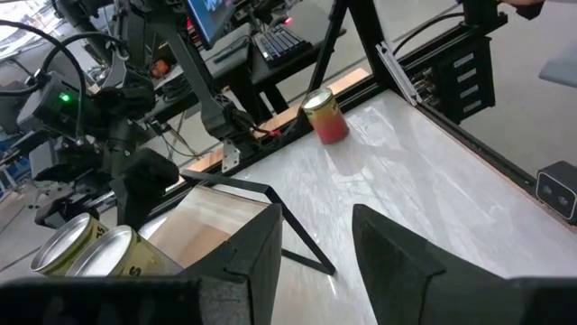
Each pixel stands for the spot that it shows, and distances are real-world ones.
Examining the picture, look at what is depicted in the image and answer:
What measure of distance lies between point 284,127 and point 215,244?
0.45 meters

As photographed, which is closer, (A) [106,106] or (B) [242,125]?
(A) [106,106]

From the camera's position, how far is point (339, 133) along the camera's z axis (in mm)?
604

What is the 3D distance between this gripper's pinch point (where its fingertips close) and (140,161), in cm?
28.2

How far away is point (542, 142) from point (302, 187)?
1.33 m

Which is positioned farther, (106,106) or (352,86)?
(352,86)

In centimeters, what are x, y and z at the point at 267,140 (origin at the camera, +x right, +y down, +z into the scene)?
(-6.0, -6.2, 73.8)

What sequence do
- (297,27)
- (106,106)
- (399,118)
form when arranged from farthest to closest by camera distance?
(297,27) > (399,118) > (106,106)

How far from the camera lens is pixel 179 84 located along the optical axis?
102.6cm

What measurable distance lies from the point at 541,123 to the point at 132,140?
1.71 m

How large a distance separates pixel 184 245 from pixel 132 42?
0.35 meters

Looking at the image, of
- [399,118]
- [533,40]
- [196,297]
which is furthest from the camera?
[533,40]

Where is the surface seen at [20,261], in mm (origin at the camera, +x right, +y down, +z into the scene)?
(-2966, 1052, 3169)

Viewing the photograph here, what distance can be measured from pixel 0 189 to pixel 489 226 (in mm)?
6436

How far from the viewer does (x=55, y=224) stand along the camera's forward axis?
14.05 inches

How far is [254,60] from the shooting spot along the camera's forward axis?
1.09 meters

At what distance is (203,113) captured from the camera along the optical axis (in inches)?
25.24

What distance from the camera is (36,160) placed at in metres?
0.33

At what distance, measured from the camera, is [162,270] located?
242mm

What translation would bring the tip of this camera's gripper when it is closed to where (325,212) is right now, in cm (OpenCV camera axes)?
(4.8, 6.0, 37.8)

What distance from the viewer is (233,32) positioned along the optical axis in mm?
1333

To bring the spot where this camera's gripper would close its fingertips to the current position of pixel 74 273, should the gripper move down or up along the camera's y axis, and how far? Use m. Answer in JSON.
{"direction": "down", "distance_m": 0.069}

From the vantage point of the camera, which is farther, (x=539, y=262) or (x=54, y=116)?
(x=54, y=116)

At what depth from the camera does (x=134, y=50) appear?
47.3cm

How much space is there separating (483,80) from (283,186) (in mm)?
532

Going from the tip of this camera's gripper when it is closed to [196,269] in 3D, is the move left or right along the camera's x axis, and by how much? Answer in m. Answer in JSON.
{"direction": "left", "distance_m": 0.030}

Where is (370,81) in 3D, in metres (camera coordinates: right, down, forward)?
(0.189, -0.199, 0.697)
